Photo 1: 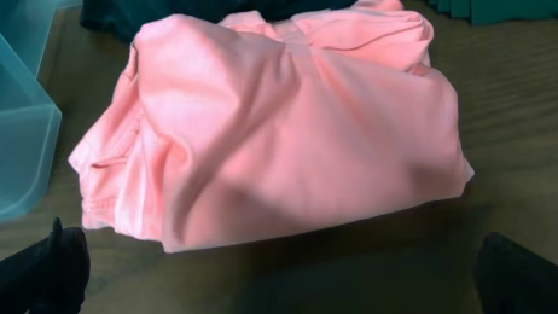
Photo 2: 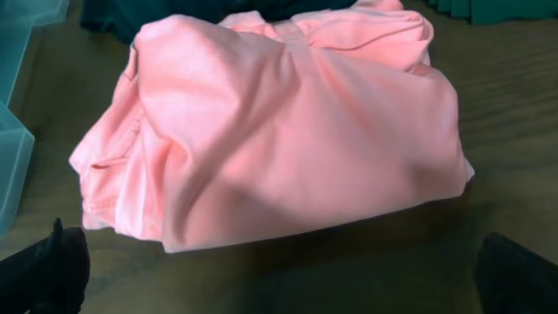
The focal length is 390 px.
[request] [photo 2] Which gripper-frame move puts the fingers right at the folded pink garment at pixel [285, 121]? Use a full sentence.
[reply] The end effector reaches the folded pink garment at pixel [285, 121] with its fingertips after moving 0.1 centimeters right, 1.0 centimeters up and 5.9 centimeters forward.
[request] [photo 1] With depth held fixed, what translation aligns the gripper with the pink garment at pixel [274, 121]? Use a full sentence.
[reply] In its own frame, the gripper should go toward the pink garment at pixel [274, 121] by 0.3 centimeters left and 1.0 centimeters up.
